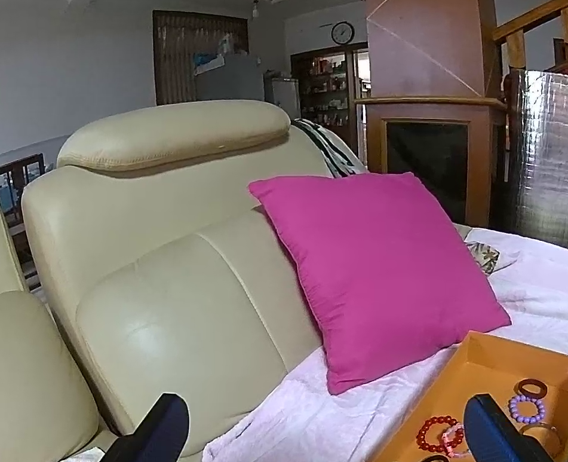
Is the point at (440, 118) further away from the camera than the point at (150, 305)? (Y/N) -> Y
Is the camera more than 100 centimeters away from the point at (243, 147)? (Y/N) -> N
Tell me which of the point at (112, 275) and the point at (185, 84) is more distant from the lens. -> My answer is the point at (185, 84).
Checking: how far is the point at (112, 275) from the point at (440, 118)? In cm, please. -> Approximately 94.8 centimeters.
What's the range from the camera to the point at (389, 433)? In cm, please. -> 40.1 centimeters, roughly.
